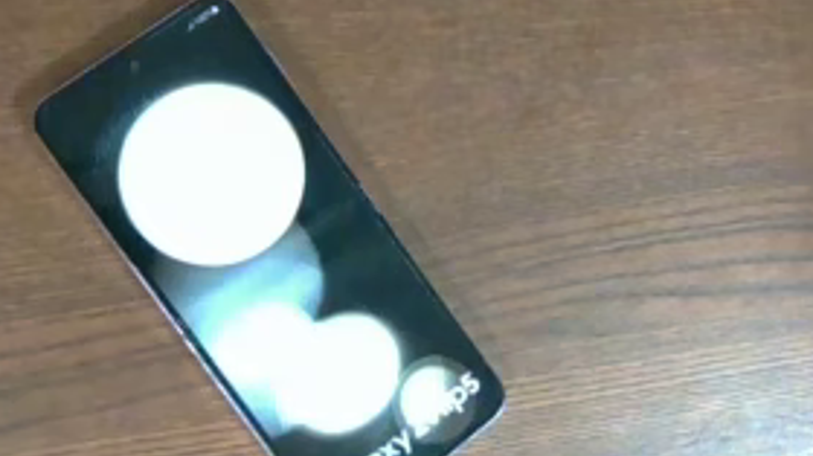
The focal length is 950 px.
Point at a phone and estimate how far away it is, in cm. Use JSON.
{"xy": [265, 254], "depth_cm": 29.2}
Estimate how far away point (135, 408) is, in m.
0.287
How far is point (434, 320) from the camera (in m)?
0.302
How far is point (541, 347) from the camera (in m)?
0.316
